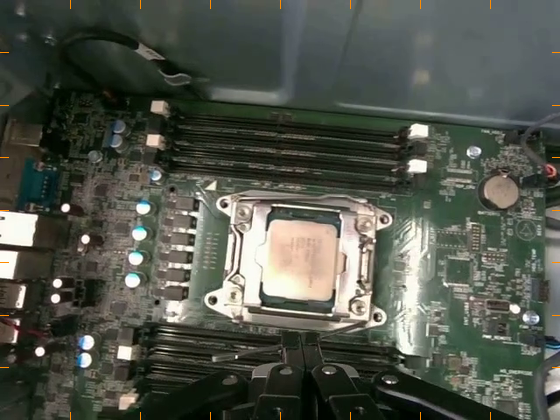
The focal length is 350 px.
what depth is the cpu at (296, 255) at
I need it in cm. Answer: approx. 19.3 cm
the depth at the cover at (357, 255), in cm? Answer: approx. 19.4 cm
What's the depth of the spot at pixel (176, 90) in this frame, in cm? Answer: approx. 20.7 cm
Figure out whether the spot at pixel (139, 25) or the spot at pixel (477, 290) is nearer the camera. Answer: the spot at pixel (139, 25)
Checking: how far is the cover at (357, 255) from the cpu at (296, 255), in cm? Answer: approx. 3.4 cm
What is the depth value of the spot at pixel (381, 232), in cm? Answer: approx. 20.3 cm
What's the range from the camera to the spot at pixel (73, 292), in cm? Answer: approx. 19.7 cm
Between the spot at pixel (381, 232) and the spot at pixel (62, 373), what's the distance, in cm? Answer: approx. 19.8 cm
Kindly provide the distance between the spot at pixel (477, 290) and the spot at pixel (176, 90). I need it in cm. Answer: approx. 21.2 cm
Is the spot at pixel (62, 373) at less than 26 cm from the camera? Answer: yes
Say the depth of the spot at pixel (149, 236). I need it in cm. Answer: approx. 19.9 cm
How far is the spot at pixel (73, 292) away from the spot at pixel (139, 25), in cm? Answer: approx. 14.7 cm
